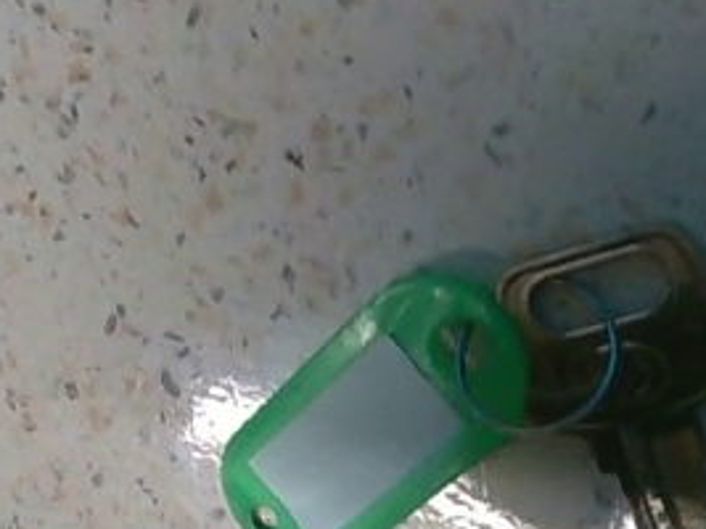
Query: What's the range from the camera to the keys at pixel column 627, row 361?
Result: approx. 110 mm
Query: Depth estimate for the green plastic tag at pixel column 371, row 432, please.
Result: approx. 122 mm
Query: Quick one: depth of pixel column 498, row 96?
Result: approx. 112 mm
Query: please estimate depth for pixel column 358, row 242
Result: approx. 122 mm
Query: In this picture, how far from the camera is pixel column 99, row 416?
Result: approx. 144 mm
